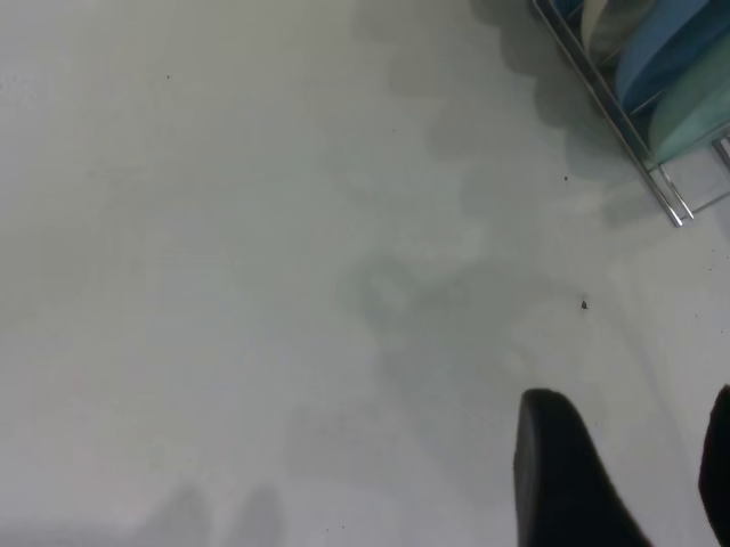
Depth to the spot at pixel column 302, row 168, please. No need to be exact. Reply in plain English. The spot at pixel column 302, row 168 sits 33 cm from the camera.
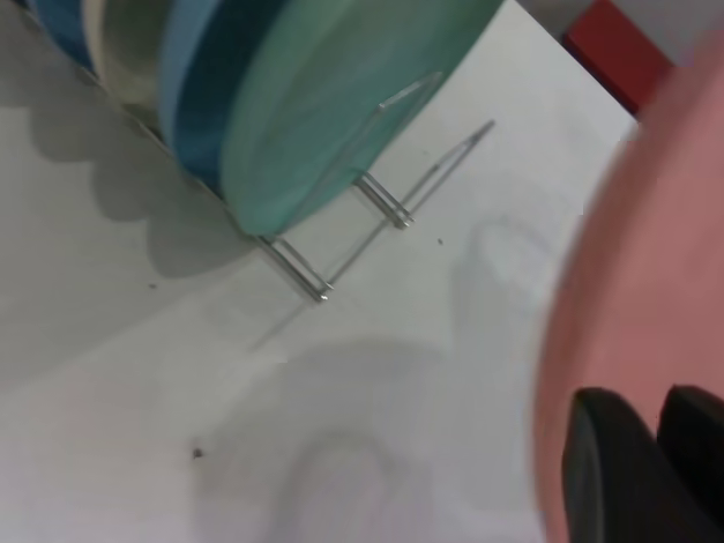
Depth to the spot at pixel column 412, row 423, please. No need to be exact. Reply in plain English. The spot at pixel column 412, row 423 sits 36 cm from the camera.
